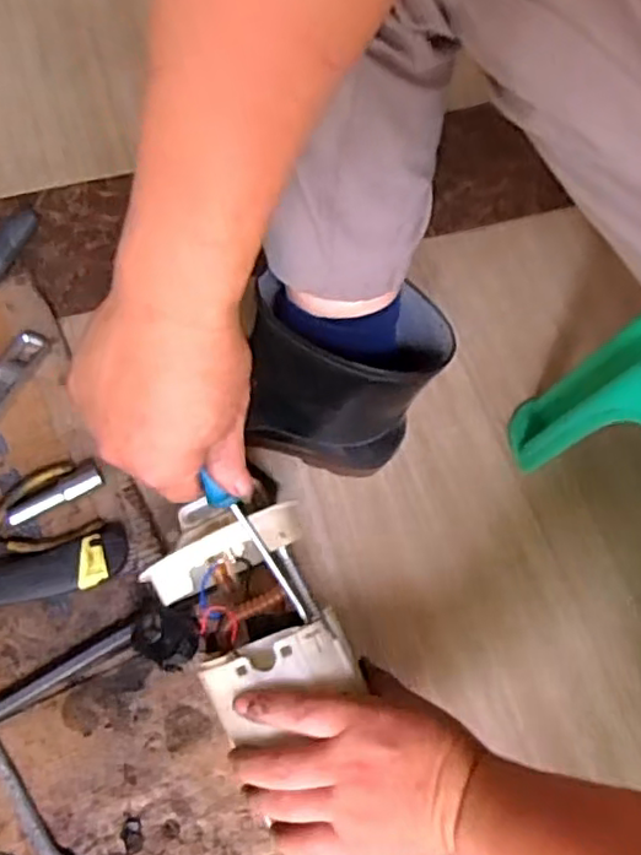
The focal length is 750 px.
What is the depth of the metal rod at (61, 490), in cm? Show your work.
Endpoints: (6, 526), (100, 470)
Physical size ~ 8.8 cm
Apparent size = sqrt((100 - 6)**2 + (526 - 470)**2) = 109 px
Distance = focal length * physical size / apparent size = 750 * 8.8 / 109 = 60.6 cm
